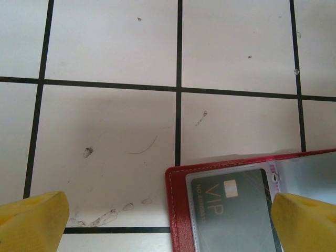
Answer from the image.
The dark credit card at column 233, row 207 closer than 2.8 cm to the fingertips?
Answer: no
